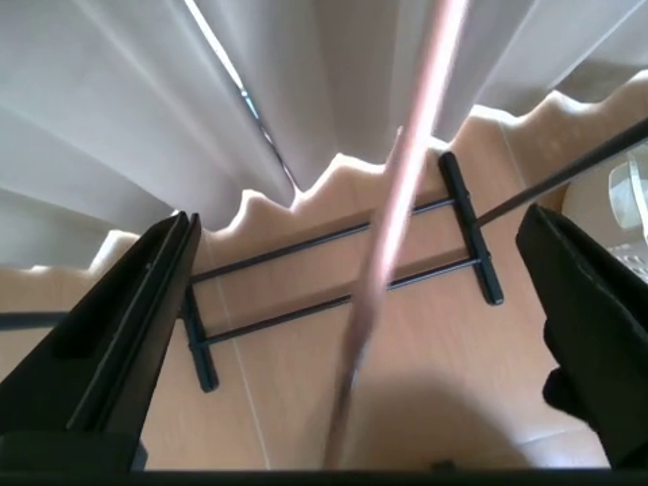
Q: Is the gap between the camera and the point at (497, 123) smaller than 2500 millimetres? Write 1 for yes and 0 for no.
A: 1
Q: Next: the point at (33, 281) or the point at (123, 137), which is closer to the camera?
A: point at (123, 137)
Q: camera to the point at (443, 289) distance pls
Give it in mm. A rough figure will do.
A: 1127
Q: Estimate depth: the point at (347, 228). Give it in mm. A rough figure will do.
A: 1160
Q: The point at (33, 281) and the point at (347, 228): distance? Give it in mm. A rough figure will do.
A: 869
